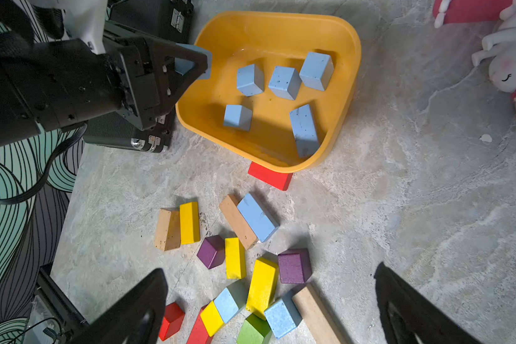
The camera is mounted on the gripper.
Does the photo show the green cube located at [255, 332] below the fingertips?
yes
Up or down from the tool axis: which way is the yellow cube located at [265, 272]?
down
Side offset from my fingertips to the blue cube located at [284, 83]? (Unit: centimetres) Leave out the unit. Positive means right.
+2.2
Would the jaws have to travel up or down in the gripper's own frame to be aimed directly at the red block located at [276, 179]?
down
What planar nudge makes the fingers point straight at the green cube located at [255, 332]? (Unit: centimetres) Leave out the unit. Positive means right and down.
-1.4, +19.1
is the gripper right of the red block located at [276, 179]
no
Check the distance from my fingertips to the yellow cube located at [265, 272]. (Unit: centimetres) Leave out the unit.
19.2
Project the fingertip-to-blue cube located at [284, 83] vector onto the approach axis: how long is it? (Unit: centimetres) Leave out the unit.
22.4
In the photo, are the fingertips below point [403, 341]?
no
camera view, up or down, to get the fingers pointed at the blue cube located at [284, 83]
up
